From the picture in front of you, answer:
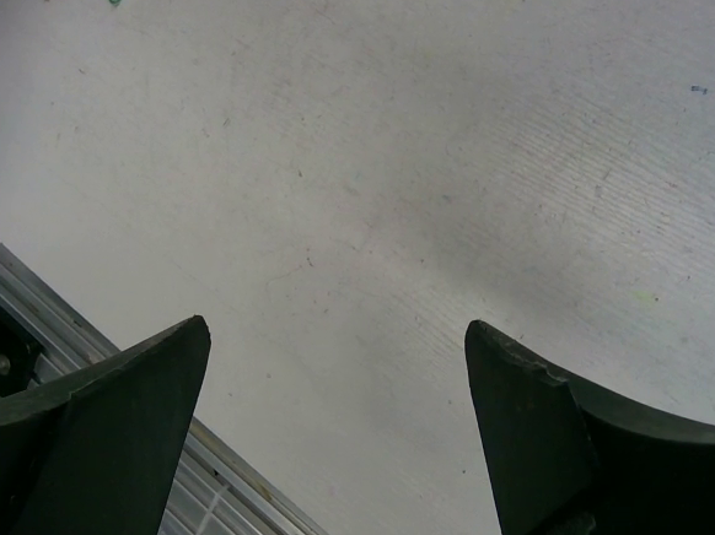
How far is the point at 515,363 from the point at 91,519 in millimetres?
90

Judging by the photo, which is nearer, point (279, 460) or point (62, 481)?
point (62, 481)

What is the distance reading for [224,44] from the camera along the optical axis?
0.324 metres

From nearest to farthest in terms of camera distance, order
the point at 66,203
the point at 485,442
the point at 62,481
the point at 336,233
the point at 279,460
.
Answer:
1. the point at 62,481
2. the point at 485,442
3. the point at 336,233
4. the point at 279,460
5. the point at 66,203

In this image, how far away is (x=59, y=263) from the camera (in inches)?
15.84

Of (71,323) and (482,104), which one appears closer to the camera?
(482,104)

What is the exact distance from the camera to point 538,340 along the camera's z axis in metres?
0.266

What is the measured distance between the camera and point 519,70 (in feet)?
0.848

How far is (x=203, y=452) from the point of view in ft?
1.204

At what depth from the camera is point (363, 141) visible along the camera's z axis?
0.965 ft

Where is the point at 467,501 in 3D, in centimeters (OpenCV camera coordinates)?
(6.7, 14.3, 28.9)

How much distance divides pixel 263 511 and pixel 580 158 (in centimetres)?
31.8

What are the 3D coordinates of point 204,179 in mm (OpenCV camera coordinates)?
(-108, -62, 339)

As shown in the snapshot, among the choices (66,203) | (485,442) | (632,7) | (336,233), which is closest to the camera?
(485,442)

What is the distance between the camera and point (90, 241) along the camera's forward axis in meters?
0.387

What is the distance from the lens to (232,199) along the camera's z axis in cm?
33.2

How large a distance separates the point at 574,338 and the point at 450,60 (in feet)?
0.551

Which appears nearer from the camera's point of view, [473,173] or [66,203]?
[473,173]

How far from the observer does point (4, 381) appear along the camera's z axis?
0.435m

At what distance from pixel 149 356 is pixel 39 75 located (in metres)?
0.392

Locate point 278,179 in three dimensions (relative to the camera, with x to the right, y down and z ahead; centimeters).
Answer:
(-5.2, -5.8, 31.8)

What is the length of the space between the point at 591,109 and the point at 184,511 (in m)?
0.401

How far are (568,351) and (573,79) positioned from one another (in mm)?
144
